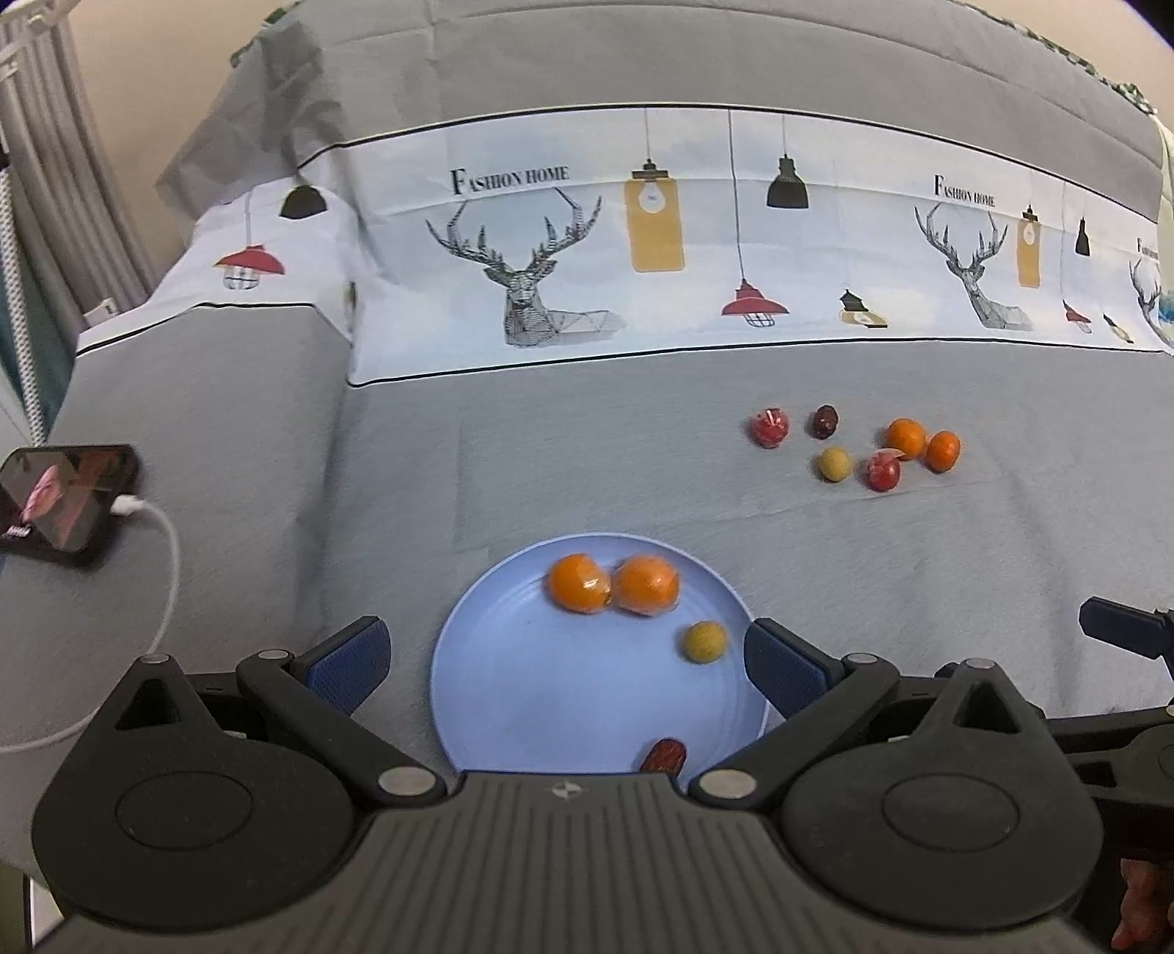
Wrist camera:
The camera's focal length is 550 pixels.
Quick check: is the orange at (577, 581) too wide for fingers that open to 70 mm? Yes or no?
no
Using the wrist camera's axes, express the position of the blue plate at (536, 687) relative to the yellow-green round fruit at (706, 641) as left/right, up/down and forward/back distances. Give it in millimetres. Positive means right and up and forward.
[-104, -29, 2]
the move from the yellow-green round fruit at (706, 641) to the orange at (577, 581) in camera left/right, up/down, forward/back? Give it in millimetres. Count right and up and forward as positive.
[-79, 35, 21]
